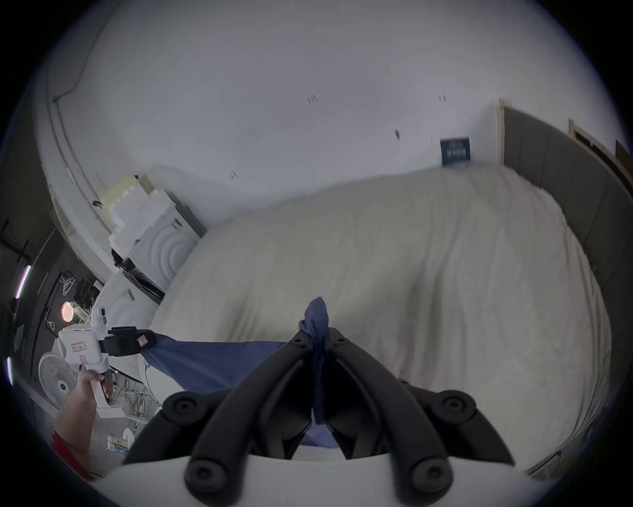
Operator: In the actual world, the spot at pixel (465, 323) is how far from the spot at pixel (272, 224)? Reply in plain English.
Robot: They're about 86.7 centimetres apart.
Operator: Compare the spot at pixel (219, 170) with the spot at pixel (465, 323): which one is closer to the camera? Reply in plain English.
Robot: The spot at pixel (465, 323) is nearer the lens.
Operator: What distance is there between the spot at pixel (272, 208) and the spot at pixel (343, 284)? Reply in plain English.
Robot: My estimate is 72.7 centimetres.
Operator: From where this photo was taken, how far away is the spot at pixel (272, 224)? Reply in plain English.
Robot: Maybe 91.3 centimetres.
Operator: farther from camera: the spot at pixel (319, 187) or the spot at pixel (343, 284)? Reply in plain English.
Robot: the spot at pixel (319, 187)
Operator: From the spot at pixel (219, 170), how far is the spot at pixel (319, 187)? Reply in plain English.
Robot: Best guess: 67.8 centimetres.
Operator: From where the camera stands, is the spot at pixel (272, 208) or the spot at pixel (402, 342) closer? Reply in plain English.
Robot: The spot at pixel (402, 342).
